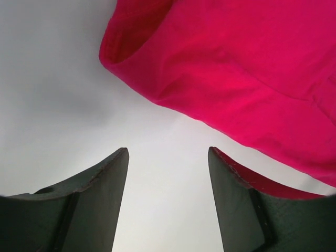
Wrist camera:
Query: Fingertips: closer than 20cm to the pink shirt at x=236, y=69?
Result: Yep.
